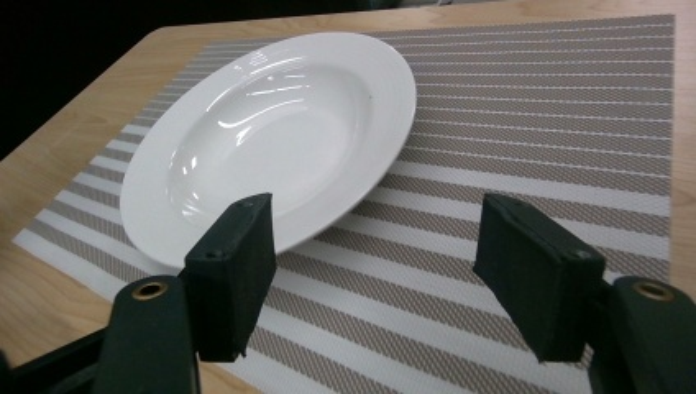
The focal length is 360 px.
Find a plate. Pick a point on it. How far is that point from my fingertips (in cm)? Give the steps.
Where the fingertips would meet: at (375, 217), depth ~ 11.2 cm
Plate: at (288, 127), depth ~ 28.0 cm
Forward = object depth - fingertip depth = 28.0 - 11.2 = 16.8 cm
Right of the fingertips ~ -5.5 cm
Down from the fingertips ~ -6.1 cm
Distance = sqrt(forward**2 + right**2 + down**2) = sqrt(16.8**2 + (-5.5)**2 + (-6.1)**2) = 18.7 cm
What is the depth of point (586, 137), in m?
0.198
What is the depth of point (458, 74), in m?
0.265
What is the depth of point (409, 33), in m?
0.319
